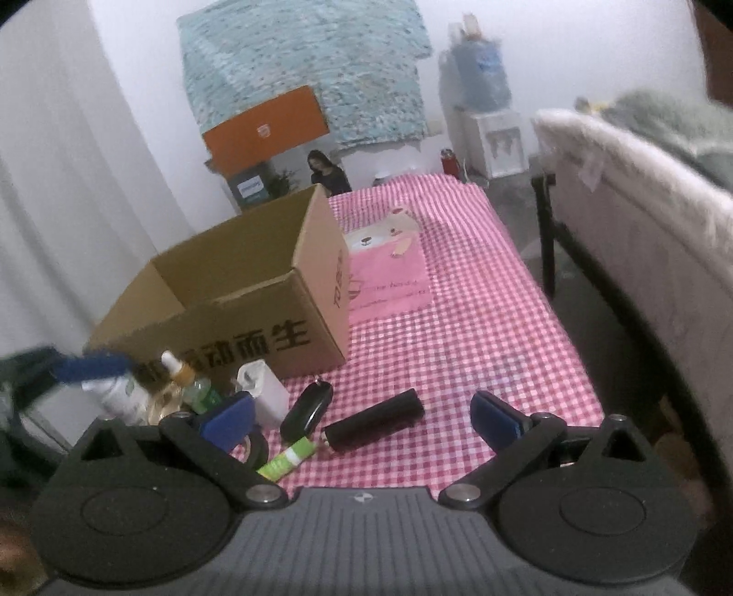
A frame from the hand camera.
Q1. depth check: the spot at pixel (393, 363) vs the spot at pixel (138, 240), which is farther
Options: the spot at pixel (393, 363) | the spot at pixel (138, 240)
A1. the spot at pixel (138, 240)

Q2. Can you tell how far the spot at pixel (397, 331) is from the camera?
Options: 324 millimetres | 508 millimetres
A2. 324 millimetres

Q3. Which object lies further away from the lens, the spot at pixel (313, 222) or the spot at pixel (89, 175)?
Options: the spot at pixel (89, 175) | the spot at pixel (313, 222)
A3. the spot at pixel (89, 175)

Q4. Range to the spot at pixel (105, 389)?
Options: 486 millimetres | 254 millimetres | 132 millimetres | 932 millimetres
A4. 254 millimetres

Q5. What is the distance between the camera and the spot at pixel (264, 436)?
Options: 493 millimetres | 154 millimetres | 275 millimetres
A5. 275 millimetres

